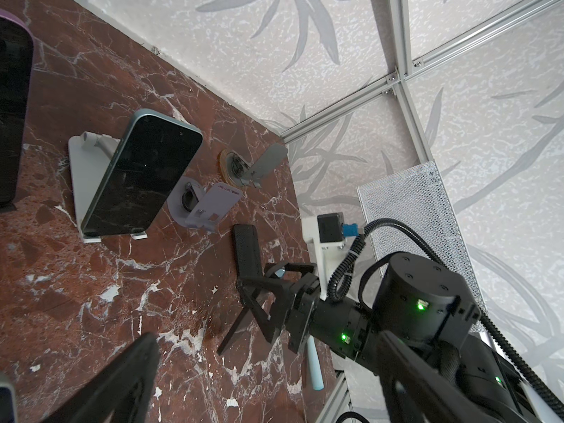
<question>If this photo were printed and then turned round through a full circle, which side would the small black stand located at (1, 209) be on, right or left?</question>
<answer>left</answer>
<question>If I push the small black stand located at (1, 209) from its left side, will it move away from the centre or toward the centre of the photo?</question>
<answer>toward the centre</answer>
